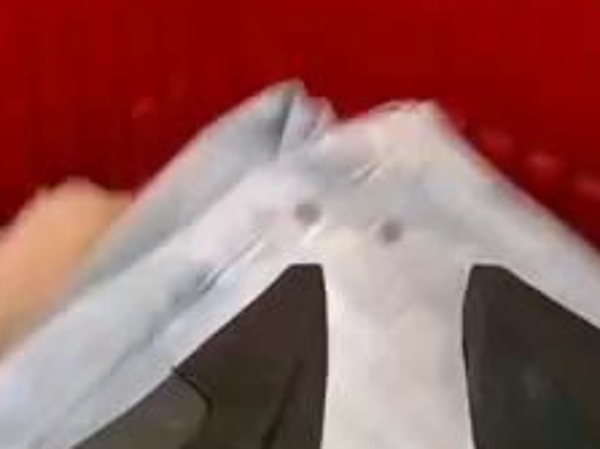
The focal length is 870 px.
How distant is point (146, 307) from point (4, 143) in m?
0.185

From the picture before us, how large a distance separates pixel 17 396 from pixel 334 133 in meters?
0.175

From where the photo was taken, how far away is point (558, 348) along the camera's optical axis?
0.081 meters

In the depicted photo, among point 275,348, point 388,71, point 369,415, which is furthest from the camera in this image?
point 388,71

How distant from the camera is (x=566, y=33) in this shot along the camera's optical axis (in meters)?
0.471

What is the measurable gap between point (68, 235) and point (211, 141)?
0.077m

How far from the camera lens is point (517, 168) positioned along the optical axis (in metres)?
0.537

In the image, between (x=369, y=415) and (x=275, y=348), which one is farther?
(x=369, y=415)

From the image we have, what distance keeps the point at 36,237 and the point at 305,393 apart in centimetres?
32.8

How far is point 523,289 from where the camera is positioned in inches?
3.80

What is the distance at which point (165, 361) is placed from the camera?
0.994 feet

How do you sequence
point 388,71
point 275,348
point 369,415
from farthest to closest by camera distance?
1. point 388,71
2. point 369,415
3. point 275,348

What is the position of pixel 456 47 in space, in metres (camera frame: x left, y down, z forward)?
(-0.093, -0.106, 0.514)

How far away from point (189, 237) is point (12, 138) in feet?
0.550

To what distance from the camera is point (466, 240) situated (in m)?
0.359

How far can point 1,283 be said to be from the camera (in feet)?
1.205

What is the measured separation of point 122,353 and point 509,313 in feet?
0.762

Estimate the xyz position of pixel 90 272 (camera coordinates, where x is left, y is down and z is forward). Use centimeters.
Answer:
(8.2, 1.8, 34.0)

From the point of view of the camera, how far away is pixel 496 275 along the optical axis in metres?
0.101

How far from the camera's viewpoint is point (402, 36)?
532 millimetres

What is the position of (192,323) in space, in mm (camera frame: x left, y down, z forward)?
(38, 35, 310)
